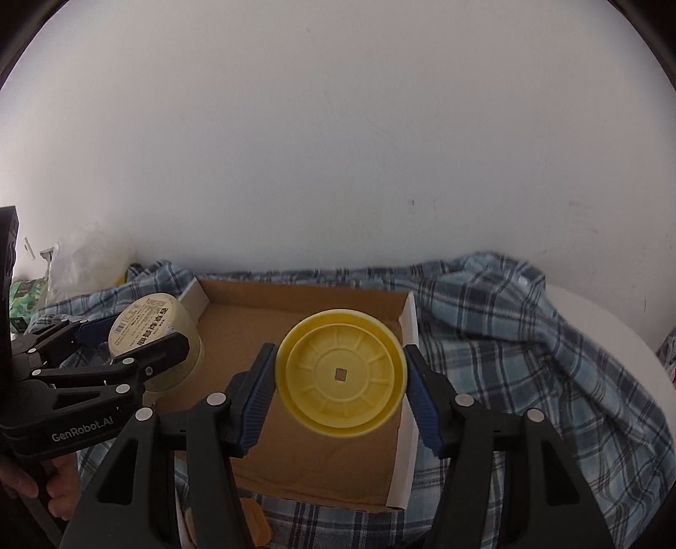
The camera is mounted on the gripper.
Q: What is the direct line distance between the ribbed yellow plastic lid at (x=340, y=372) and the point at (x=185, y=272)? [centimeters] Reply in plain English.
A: That's roughly 29.4 cm.
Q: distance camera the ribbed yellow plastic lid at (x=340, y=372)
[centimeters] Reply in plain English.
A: About 10.4 cm from the camera.
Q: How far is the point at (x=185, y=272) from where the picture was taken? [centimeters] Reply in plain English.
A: Looks like 30.7 cm.
